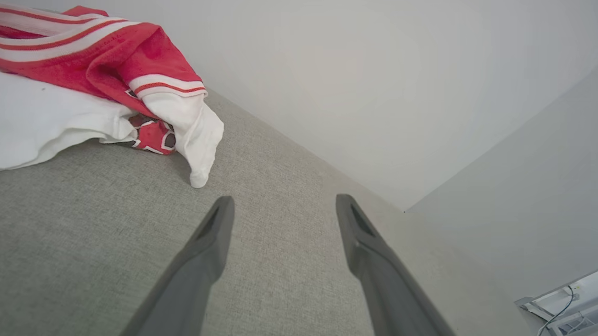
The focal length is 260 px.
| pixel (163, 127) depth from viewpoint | 22.9 cm. |
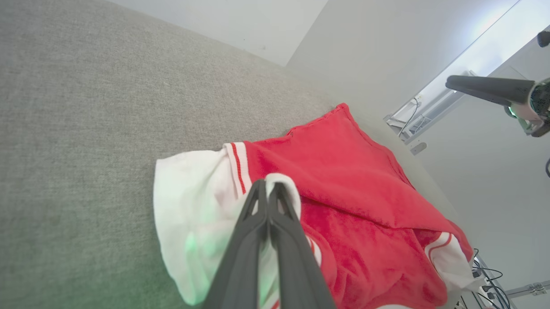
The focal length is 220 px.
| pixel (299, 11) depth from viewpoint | 56.0 cm. |
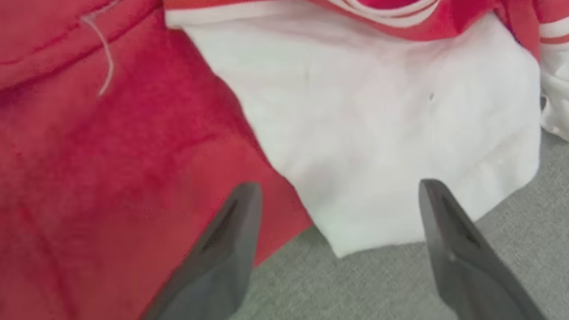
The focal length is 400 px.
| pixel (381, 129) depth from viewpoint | 14.9 cm. |
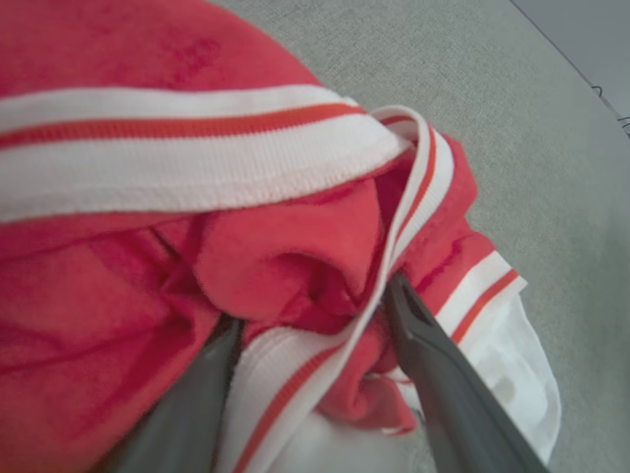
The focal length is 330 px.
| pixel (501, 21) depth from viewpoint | 25.0 cm. |
